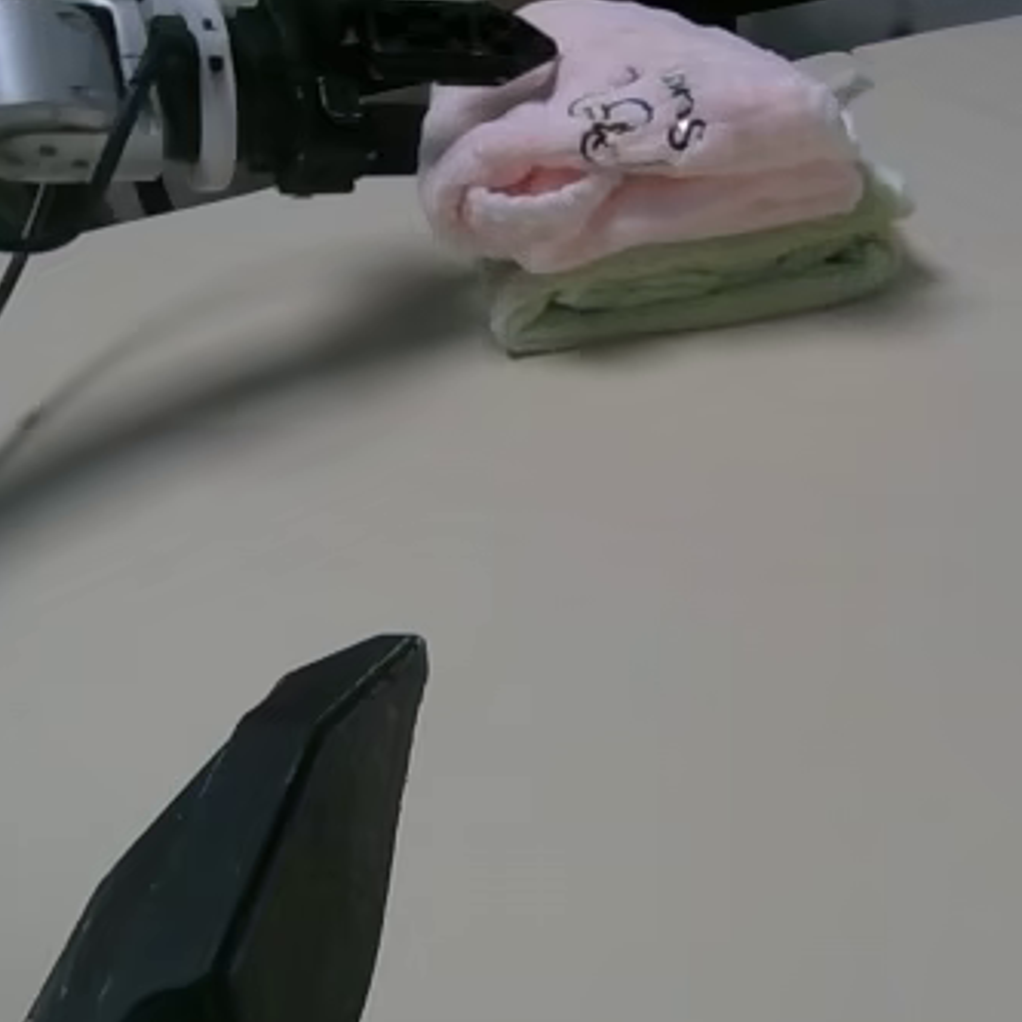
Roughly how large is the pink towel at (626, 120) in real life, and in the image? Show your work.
True span ≈ 14.9 cm
Endpoints: (424, 162), (815, 82)
Span in the image = √((815 − 424)² + (162 − 82)²) = 399 px
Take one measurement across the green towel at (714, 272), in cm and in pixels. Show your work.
True span ≈ 16.9 cm
Endpoints: (496, 328), (894, 226)
Span in the image = √((894 − 496)² + (328 − 226)²) = 411 px
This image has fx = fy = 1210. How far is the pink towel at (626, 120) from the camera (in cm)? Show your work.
Distance from the camera = focal length × true span / span in the image = 1210 × 14.9 / 399 = 45.2 cm
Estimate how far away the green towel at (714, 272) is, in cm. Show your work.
Distance from the camera = focal length × true span / span in the image = 1210 × 16.9 / 411 = 49.8 cm
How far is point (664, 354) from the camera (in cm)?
46.9
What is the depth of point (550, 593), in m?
0.350
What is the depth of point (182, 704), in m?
0.329
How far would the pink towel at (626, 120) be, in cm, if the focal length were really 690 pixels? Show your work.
Distance from the camera = focal length × true span / span in the image = 690 × 14.9 / 399 = 25.8 cm
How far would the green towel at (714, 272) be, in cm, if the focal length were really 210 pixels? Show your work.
Distance from the camera = focal length × true span / span in the image = 210 × 16.9 / 411 = 8.6 cm
